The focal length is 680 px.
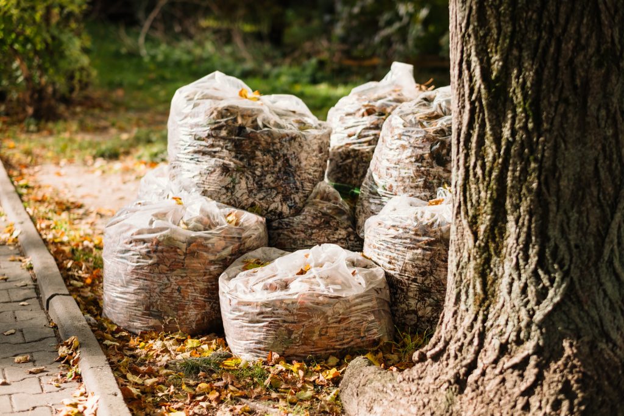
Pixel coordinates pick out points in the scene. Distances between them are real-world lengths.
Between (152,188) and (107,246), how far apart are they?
0.82m

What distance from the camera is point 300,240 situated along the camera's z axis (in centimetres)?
423

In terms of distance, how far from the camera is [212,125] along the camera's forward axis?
13.2 ft

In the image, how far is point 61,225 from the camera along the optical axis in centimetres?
557

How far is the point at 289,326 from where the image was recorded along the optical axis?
11.2ft

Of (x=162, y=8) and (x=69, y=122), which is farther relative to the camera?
(x=162, y=8)

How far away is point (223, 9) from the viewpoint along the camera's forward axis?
50.9 ft

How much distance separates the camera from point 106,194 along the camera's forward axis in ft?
21.7

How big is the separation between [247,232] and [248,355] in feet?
2.34

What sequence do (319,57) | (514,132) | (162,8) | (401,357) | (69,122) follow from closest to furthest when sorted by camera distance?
(514,132) < (401,357) < (69,122) < (319,57) < (162,8)

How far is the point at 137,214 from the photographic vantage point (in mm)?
3854

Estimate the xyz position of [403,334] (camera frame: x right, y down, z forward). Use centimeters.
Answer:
(50, 70, 374)

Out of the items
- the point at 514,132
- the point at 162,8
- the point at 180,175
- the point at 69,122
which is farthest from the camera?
the point at 162,8

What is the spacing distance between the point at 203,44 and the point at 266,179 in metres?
12.6

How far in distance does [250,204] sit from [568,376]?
7.22ft

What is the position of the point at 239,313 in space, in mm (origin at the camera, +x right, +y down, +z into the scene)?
(-378, 550, 3504)

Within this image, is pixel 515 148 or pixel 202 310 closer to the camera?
pixel 515 148

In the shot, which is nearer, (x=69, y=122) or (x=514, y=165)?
(x=514, y=165)

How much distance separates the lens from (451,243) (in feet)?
8.97

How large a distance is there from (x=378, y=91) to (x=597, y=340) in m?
2.70

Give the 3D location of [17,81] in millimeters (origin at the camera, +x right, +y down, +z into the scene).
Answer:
(-3981, -1713, 9125)

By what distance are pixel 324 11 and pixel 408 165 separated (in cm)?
1204

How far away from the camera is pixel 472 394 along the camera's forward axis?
8.70ft
